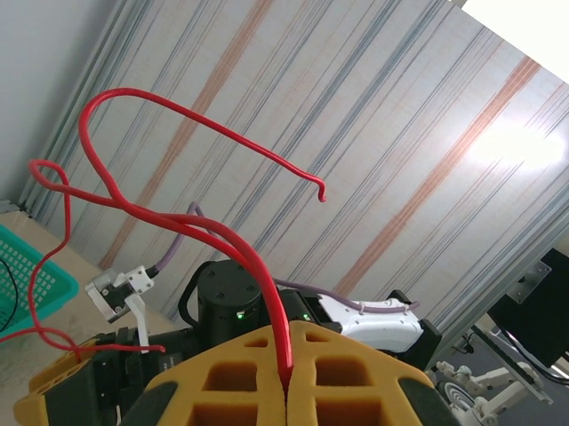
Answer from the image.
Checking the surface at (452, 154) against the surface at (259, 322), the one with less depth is the surface at (259, 322).
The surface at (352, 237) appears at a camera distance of 0.81m.
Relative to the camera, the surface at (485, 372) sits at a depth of 1.23m.
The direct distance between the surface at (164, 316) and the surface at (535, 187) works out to 0.94m.
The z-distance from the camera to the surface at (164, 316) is 0.92m.
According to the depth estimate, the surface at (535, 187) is 0.74m from the camera.
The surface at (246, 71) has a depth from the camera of 0.78m.
